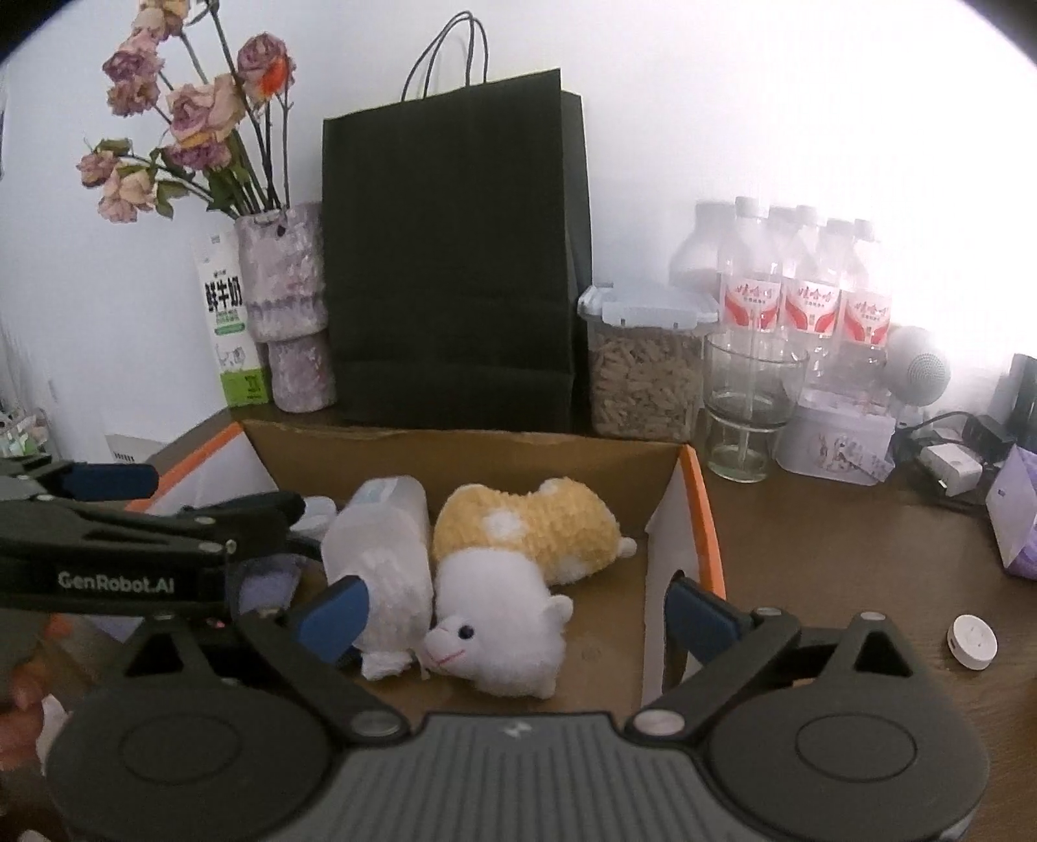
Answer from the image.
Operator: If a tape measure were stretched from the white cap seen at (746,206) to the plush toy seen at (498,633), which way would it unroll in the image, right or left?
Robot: Left
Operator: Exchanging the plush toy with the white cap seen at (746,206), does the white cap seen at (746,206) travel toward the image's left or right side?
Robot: Left
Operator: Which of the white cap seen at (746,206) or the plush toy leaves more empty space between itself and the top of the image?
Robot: The plush toy
